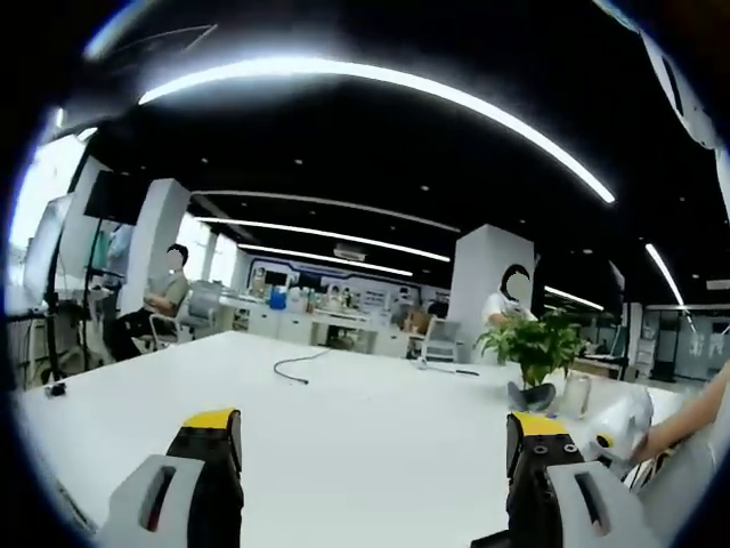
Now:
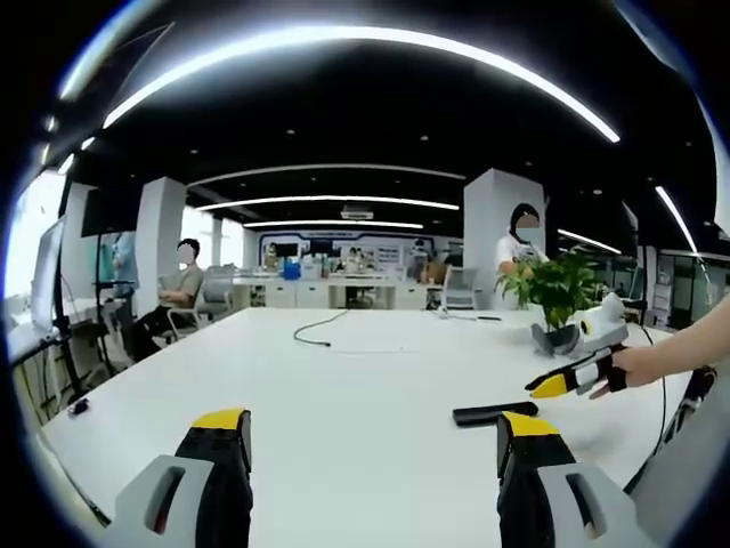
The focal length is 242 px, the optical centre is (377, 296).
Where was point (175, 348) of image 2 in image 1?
[157, 355]
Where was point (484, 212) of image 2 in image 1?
[474, 267]
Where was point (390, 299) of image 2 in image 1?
[371, 344]
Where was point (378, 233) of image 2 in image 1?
[367, 275]
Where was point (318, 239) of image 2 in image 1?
[308, 272]
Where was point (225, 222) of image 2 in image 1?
[220, 237]
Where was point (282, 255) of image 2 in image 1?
[270, 282]
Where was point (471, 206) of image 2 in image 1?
[462, 259]
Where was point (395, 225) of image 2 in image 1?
[385, 270]
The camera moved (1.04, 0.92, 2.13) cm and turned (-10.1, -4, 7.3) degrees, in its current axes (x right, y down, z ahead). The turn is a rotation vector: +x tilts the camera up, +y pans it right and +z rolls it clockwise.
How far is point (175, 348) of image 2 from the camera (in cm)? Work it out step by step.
Same point in image 1: (157, 355)
Lens distortion: too large to triangulate
Depth by eye ~ 50.3 cm
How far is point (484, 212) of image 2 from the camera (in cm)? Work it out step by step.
Same point in image 1: (474, 267)
Lens distortion: too large to triangulate
Depth by eye ~ 317.8 cm
